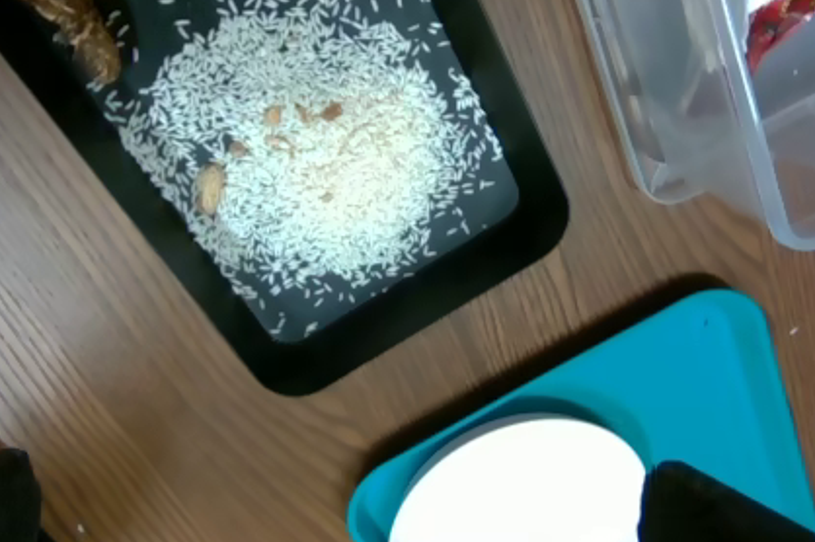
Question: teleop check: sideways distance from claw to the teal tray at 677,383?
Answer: 22.8 cm right to line up with the teal tray at 677,383.

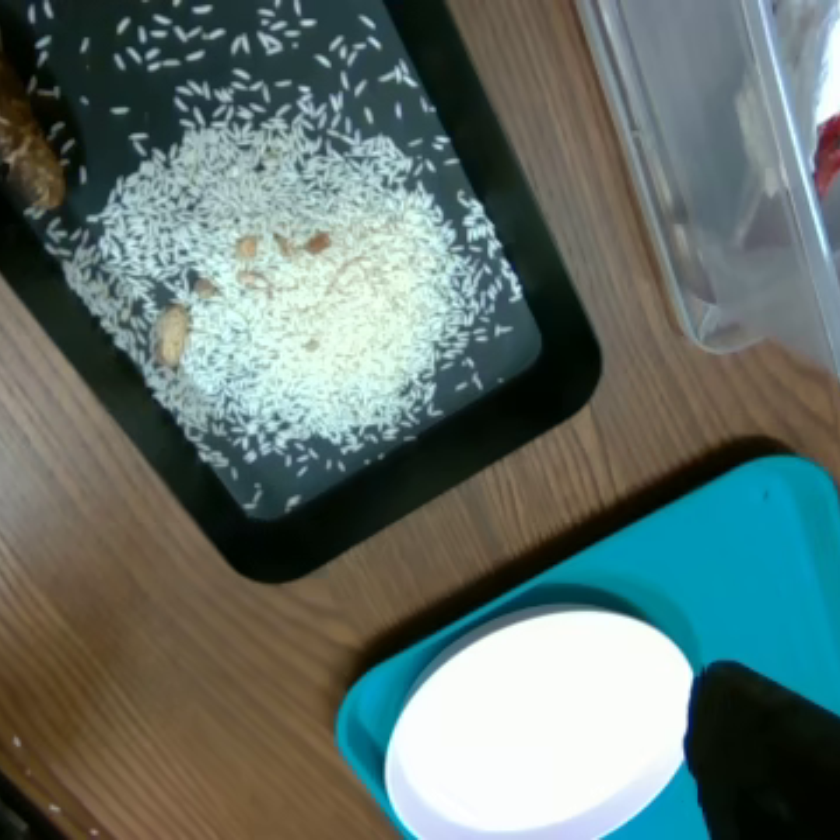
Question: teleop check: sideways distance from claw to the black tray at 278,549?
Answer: 2.6 cm left to line up with the black tray at 278,549.

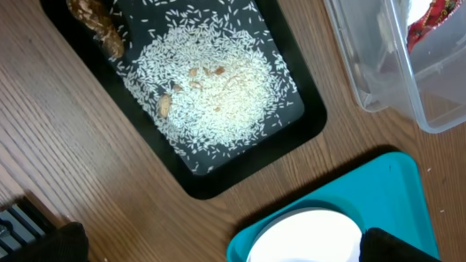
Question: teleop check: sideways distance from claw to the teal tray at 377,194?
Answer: 22.8 cm right to line up with the teal tray at 377,194.

